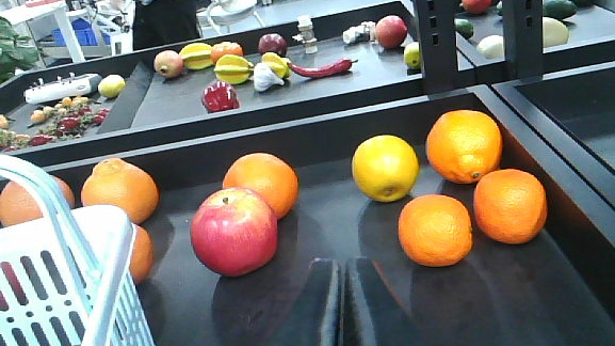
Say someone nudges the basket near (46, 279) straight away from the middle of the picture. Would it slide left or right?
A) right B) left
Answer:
B
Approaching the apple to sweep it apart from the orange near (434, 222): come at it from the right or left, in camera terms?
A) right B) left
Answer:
A
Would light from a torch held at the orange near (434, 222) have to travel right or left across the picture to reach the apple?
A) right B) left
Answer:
B
